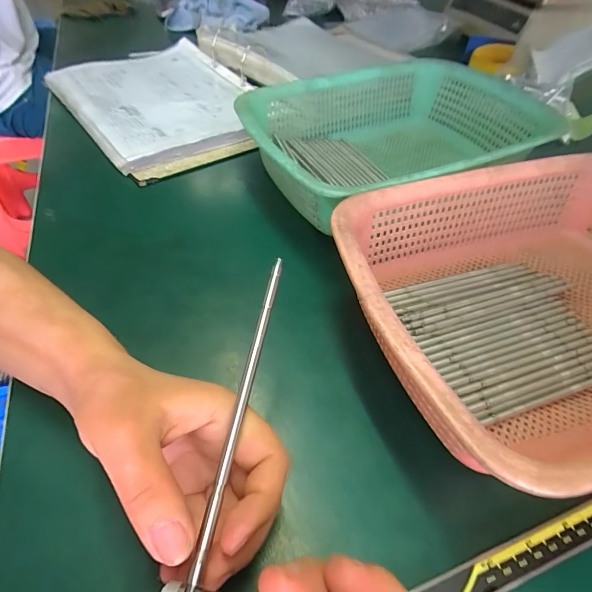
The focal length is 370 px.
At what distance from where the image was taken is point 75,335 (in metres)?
0.20

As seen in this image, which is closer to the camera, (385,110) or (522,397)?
(522,397)

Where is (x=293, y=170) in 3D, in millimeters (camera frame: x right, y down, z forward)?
(-2, -103, 302)

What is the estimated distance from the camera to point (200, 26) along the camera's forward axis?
2.372ft

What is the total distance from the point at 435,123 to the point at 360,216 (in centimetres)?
29.9

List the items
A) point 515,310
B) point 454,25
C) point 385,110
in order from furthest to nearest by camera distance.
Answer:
point 454,25 → point 385,110 → point 515,310

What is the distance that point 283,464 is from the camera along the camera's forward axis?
0.550ft

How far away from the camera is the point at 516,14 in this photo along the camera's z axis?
2.095ft

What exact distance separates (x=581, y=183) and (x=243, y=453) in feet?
1.20

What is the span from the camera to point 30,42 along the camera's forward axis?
0.88 meters

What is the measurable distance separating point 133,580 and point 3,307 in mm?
169

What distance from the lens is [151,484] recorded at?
5.51 inches

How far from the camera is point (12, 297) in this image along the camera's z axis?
222 mm

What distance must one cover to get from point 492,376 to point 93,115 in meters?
0.52

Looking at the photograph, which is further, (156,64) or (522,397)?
(156,64)

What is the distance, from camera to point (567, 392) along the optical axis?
247mm

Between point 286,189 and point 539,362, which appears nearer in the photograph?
point 539,362

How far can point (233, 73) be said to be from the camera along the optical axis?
1.822ft

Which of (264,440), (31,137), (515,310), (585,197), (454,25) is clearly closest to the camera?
(264,440)

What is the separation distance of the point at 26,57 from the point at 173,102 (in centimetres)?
65.6

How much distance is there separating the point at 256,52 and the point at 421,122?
26.8 cm

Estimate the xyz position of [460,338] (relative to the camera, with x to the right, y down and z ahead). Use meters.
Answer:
(0.121, 0.031, 0.270)

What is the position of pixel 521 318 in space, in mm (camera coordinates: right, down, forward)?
(176, 18, 286)
